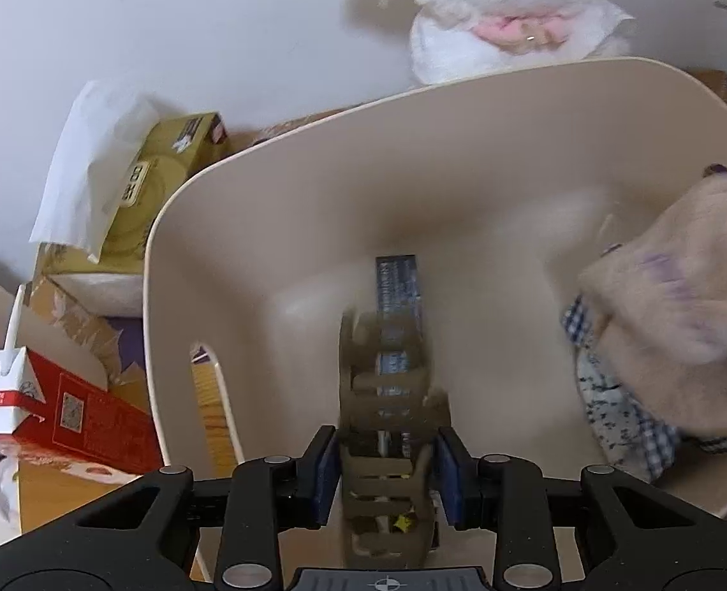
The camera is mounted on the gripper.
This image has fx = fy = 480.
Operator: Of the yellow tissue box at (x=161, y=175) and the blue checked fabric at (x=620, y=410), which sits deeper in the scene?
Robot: yellow tissue box
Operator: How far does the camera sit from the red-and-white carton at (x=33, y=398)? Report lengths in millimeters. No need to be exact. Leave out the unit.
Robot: 164
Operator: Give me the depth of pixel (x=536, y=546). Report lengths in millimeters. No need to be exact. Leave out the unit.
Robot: 64
